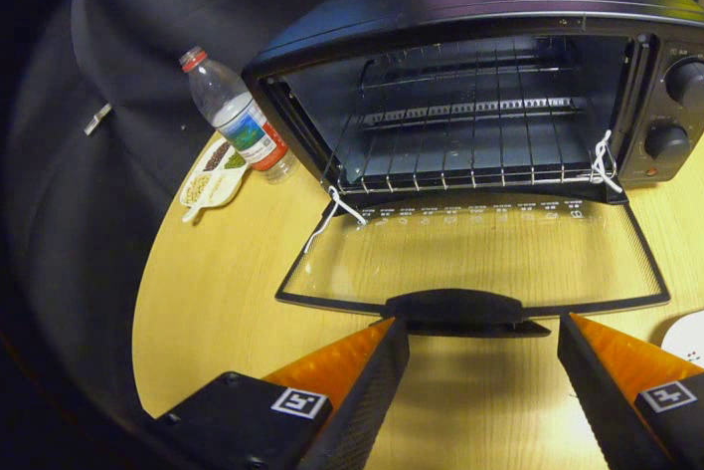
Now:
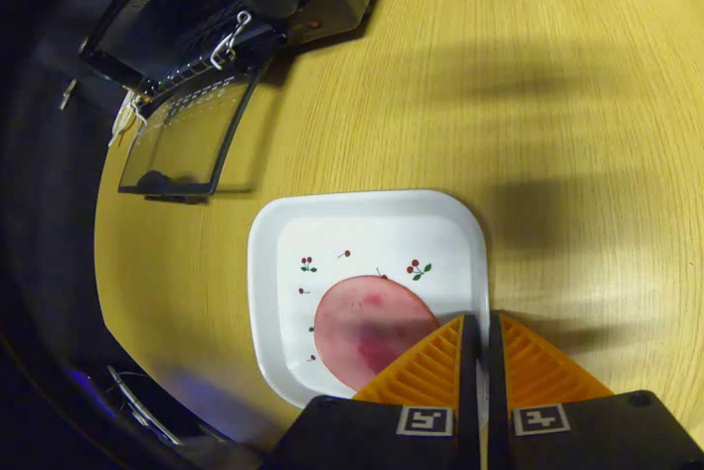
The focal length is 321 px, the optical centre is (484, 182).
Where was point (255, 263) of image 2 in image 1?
hidden
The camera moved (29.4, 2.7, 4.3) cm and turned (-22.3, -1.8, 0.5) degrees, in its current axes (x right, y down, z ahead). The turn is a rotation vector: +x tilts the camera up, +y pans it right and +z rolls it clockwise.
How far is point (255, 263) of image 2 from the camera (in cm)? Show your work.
Same point in image 1: hidden, so can't triangulate
Estimated depth ≈ 16.3 cm
